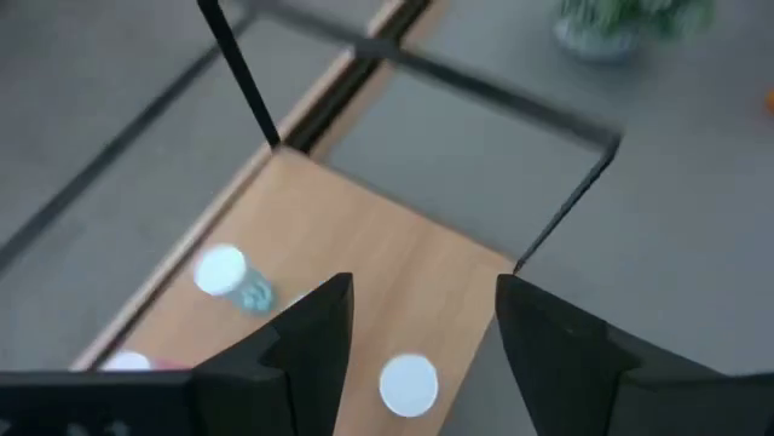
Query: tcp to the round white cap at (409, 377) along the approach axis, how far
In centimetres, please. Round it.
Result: Around 8 cm.
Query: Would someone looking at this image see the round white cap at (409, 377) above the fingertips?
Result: No.
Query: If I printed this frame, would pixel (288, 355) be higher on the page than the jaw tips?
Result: No.
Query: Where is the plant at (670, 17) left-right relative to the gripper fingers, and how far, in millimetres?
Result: Right by 202 mm.
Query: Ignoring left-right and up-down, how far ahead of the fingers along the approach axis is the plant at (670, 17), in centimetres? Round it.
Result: Around 23 cm.
